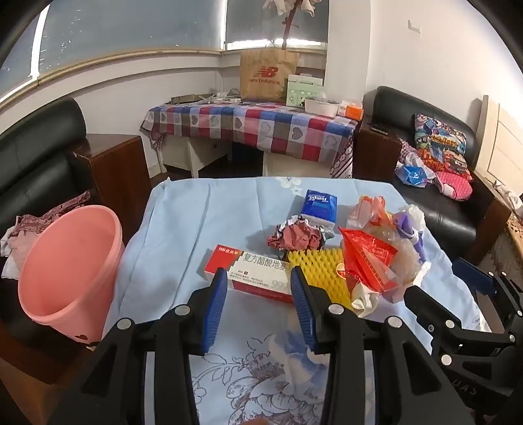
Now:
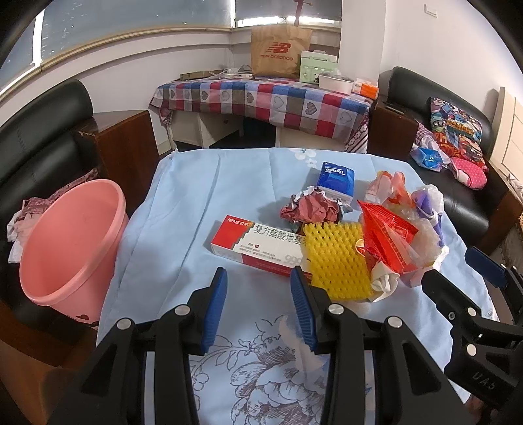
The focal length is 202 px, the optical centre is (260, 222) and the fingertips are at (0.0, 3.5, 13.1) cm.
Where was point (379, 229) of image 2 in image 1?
[358, 254]
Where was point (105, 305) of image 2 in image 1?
[106, 327]
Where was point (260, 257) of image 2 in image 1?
[249, 282]
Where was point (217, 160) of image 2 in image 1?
[207, 189]
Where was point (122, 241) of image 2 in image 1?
[120, 267]
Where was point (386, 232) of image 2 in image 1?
[364, 255]
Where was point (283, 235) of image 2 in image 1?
[270, 262]
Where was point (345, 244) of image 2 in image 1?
[326, 268]
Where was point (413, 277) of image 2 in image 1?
[395, 294]
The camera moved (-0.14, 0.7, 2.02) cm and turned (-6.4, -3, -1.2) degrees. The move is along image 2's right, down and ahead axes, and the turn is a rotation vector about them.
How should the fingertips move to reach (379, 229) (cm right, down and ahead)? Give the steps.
In image 1: (358, 254)
Lens distortion: too large to triangulate
Estimated depth ≈ 17.2 cm
Right of the camera ≈ 11.6 cm
Down from the camera ≈ 0.8 cm
Offset = (right, down, depth) − fingertips = (11.6, 0.8, 17.2) − (0.0, 3.5, 13.1) = (11.6, -2.7, 4.1) cm
Would the fingertips close on that exact spot? no
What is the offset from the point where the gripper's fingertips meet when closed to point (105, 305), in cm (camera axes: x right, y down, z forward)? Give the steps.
In image 1: (106, 327)
Lens distortion: too large to triangulate
Estimated depth ≈ 14.3 cm
Right of the camera ≈ -15.4 cm
Down from the camera ≈ 8.3 cm
Offset = (right, down, depth) − fingertips = (-15.4, 8.3, 14.3) − (0.0, 3.5, 13.1) = (-15.4, 4.8, 1.2) cm
Would the fingertips close on that exact spot? no
